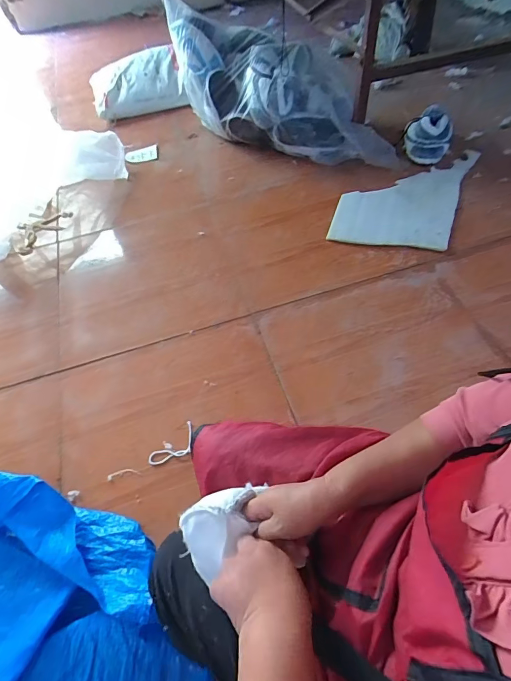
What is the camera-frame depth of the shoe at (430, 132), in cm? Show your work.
Edge pixels: (430, 105), (430, 166)
Real size across the line of sight ≈ 23.2 cm
Apparent size = 166 − 105 = 61 px
Focal length ≈ 380 px
Distance from the camera = focal length × real size ÷ apparent size = 380 × 23.2 ÷ 61 = 144.5 cm
